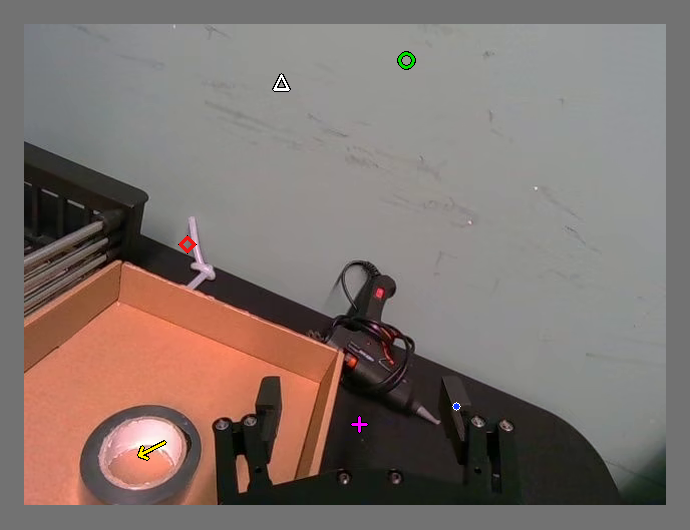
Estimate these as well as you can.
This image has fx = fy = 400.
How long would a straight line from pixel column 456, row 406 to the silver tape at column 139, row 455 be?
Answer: about 7.7 inches
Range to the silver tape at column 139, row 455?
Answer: about 9.3 inches
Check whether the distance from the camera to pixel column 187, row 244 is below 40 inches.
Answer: yes
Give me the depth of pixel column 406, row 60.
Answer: about 12.7 inches
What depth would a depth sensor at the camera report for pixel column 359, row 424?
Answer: about 12.6 inches
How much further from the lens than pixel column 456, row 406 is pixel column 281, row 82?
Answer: about 7.2 inches
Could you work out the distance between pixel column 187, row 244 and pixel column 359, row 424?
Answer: about 10.5 inches
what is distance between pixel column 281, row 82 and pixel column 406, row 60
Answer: about 4.3 inches
